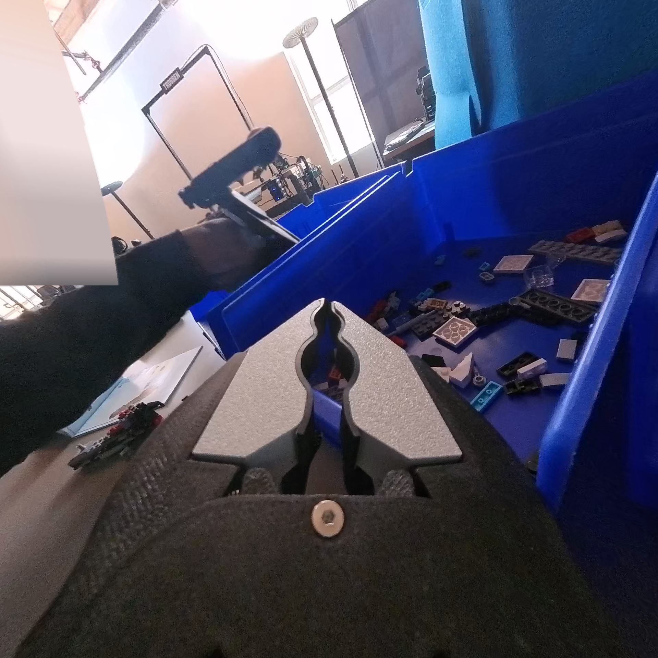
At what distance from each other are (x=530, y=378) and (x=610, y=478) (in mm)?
58

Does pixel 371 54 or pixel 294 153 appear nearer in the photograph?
pixel 371 54

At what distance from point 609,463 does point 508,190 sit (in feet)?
0.808

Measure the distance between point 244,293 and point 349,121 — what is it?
3.913 meters

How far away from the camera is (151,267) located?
0.315 meters

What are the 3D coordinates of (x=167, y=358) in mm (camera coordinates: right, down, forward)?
(-295, 55, 502)

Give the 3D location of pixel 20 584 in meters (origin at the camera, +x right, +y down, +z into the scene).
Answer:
(-0.268, 0.222, 0.240)

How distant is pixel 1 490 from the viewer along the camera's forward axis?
40.3cm

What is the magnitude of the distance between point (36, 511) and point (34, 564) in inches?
3.77

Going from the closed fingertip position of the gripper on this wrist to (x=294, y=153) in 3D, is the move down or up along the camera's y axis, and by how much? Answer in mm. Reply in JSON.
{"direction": "up", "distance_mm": 2209}

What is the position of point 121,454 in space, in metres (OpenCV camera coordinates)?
(-0.239, 0.145, 0.318)

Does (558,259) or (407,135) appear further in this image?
(407,135)

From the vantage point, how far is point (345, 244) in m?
0.270

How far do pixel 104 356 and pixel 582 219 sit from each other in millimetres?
489

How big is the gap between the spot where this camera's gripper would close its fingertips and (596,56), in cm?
26.7

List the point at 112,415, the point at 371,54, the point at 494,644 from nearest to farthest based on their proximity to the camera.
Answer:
the point at 494,644 < the point at 112,415 < the point at 371,54

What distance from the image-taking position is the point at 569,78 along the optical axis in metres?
0.210

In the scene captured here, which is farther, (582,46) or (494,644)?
(582,46)

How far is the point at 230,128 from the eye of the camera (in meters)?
3.390

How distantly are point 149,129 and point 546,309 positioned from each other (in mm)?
4897

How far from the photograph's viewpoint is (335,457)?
0.192 metres

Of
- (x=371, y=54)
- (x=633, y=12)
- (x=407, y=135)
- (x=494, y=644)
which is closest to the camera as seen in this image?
(x=494, y=644)

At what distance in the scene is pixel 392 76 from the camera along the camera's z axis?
8.956 ft

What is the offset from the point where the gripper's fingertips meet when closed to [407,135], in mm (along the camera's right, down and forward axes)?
(490, -1192, 1569)

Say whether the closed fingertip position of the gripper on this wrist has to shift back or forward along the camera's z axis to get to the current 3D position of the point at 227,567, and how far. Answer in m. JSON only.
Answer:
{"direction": "back", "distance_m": 0.109}

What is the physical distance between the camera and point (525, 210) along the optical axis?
0.877ft

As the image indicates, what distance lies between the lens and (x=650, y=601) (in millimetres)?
93
